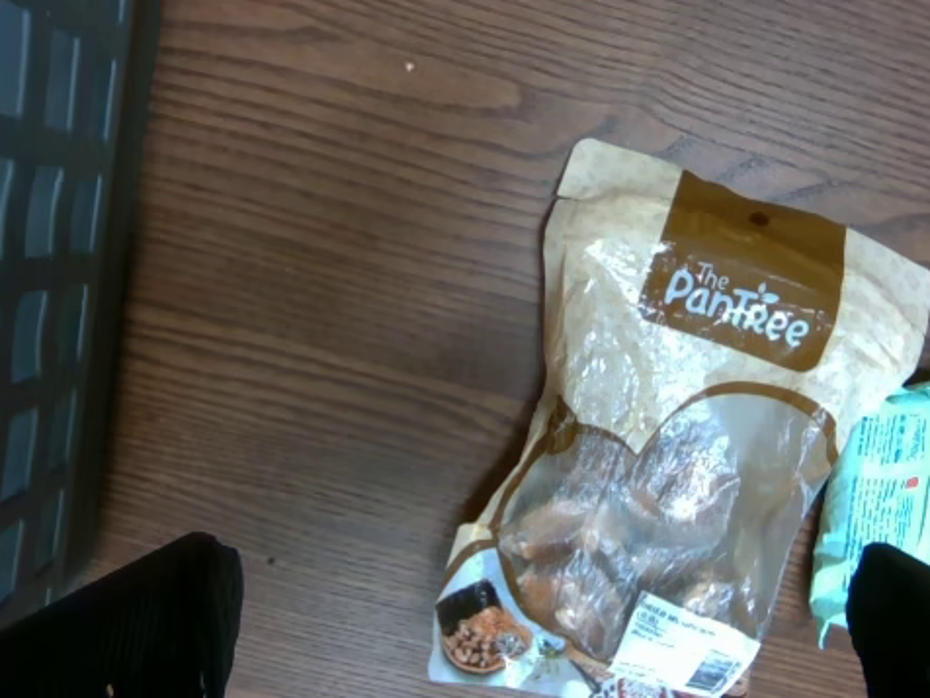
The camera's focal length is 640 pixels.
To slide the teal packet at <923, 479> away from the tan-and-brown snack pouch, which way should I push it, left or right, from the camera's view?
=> right
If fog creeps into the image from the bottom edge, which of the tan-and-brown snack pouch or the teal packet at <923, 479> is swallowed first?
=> the teal packet
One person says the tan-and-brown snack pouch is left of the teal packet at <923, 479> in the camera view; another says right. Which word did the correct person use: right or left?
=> left
